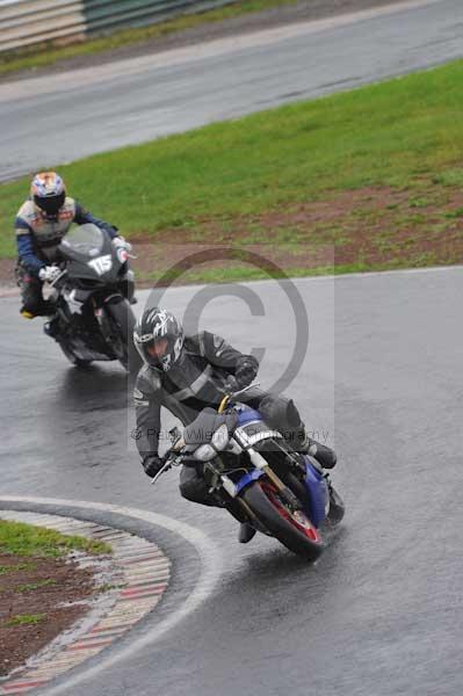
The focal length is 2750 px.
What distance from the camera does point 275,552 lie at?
18.3 meters

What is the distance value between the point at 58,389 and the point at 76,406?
5.08 feet

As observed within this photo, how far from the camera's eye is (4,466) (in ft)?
80.4

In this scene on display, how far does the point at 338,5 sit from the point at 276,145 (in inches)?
850

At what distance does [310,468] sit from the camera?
719 inches

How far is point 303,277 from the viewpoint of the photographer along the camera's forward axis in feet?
113

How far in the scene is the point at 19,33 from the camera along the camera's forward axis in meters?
73.7

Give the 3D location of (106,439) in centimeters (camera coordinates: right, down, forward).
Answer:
(-114, 83, 2506)

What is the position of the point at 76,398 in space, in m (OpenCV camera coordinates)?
(-1.59, 0.52, 28.16)

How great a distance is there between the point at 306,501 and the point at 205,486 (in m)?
0.71

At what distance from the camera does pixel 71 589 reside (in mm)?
18328

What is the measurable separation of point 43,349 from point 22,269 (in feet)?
7.84

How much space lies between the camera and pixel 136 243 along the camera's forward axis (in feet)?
141

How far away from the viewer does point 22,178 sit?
173ft

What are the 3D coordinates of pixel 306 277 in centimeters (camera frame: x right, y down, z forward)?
(95, -88, 3450)

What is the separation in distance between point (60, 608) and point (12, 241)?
29106mm

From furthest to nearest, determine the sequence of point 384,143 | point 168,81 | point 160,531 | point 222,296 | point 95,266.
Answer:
point 168,81 > point 384,143 > point 222,296 > point 95,266 > point 160,531

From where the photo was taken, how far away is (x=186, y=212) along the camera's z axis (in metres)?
45.2

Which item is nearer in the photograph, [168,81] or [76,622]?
[76,622]

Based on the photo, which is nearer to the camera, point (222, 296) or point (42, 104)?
point (222, 296)

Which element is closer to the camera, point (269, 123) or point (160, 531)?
point (160, 531)

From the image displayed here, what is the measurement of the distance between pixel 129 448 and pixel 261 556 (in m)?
6.21

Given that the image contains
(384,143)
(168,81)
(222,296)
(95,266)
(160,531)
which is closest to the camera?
(160,531)
